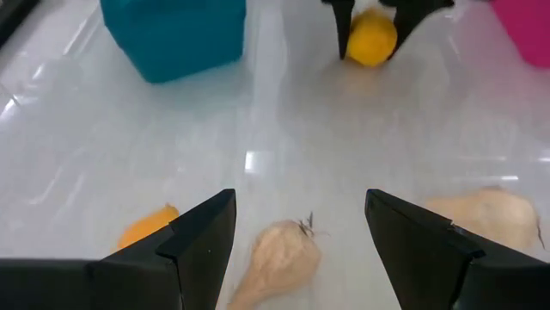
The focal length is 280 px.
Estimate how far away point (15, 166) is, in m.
0.24
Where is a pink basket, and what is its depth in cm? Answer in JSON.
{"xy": [524, 14], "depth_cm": 30.8}
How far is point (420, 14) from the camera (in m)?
0.25
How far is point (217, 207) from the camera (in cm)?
8.6
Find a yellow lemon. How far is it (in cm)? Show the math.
Pixel: (373, 37)
Edge pixels: (350, 33), (396, 42)
Apparent span = √((396 − 350)² + (42 − 33)²) = 47 px
Real span ≈ 4.5 cm
Distance = focal length × real span ÷ apparent span = 280 × 4.5 ÷ 47 = 26.8 cm
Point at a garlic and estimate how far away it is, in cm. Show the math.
Pixel: (285, 259)
Edge pixels: (258, 236), (283, 293)
Apparent span = √((283 − 258)² + (293 − 236)²) = 62 px
Real span ≈ 3.9 cm
Distance = focal length × real span ÷ apparent span = 280 × 3.9 ÷ 62 = 17.6 cm
